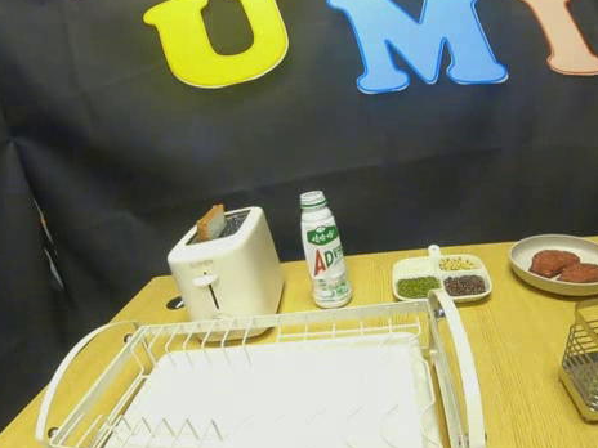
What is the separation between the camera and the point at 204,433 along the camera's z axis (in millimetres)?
367

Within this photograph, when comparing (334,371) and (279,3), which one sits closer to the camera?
(334,371)

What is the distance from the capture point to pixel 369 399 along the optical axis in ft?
1.271

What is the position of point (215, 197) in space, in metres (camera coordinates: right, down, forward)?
(-0.184, -0.072, 0.940)

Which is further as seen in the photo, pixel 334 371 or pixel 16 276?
pixel 16 276

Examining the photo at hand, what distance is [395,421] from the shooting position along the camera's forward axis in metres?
0.346

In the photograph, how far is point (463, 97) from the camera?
2.774 ft

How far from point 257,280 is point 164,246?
0.490 metres

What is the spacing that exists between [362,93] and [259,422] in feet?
2.492

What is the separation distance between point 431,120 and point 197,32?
54.9 cm

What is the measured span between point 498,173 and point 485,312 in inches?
18.84

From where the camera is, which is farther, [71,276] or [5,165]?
[71,276]

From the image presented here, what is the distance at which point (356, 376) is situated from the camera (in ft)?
1.418

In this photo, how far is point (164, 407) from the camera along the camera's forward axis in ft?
1.380

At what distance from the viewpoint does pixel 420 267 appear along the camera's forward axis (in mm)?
685

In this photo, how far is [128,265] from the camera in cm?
99.5

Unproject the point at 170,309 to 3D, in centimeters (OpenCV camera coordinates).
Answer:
(-23.5, 17.6, 73.3)
